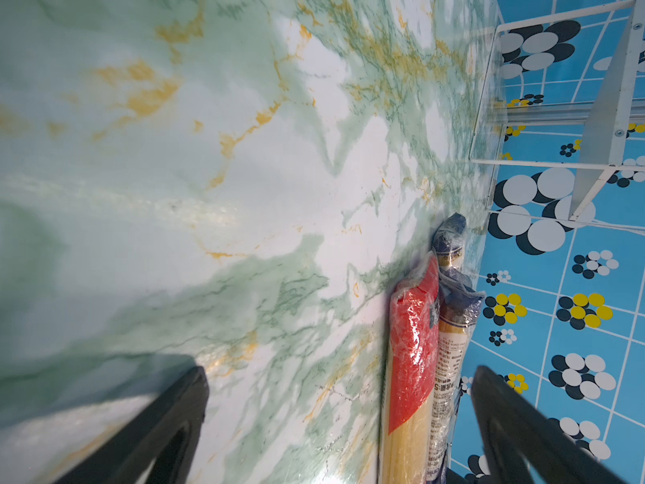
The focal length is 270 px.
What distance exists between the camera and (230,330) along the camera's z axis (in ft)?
0.358

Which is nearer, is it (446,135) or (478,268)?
(446,135)

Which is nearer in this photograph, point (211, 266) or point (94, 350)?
point (94, 350)

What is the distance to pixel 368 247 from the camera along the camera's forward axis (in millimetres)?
185

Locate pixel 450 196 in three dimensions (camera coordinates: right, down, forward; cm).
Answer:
(16.6, -5.6, 33.7)

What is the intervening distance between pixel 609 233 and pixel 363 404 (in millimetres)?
748

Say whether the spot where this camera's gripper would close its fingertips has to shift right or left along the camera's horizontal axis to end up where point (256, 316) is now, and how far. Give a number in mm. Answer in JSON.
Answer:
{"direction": "left", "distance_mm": 32}

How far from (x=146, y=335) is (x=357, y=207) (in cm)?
11.7

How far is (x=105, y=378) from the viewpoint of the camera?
0.080 meters

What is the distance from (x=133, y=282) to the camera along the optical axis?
80 mm

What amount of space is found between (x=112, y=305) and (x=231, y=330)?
42 mm

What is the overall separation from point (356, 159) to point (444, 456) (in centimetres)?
36.6

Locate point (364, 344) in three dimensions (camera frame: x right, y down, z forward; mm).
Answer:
(33, 72, 210)

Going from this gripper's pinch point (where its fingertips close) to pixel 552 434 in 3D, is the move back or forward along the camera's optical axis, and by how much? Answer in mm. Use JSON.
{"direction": "back", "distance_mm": 33}

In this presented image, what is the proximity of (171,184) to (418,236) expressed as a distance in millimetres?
231

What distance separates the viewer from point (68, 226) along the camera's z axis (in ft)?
0.219

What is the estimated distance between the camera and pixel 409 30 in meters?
0.173

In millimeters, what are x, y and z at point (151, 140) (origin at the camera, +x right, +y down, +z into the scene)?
(-46, -26, 75)

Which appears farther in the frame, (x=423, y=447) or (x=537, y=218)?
(x=537, y=218)

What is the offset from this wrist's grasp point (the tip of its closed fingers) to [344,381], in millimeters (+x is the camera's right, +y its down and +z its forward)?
(11, 45, 96)

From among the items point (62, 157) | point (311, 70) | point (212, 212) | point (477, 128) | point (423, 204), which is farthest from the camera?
point (477, 128)

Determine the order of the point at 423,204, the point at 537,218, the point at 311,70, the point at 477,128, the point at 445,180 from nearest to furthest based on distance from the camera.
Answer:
the point at 311,70
the point at 423,204
the point at 445,180
the point at 477,128
the point at 537,218

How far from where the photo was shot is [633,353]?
569 millimetres

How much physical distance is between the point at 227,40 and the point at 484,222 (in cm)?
68.8

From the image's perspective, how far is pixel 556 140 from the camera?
2.150 feet

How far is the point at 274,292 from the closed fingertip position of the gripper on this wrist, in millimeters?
44

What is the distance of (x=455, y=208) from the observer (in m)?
0.368
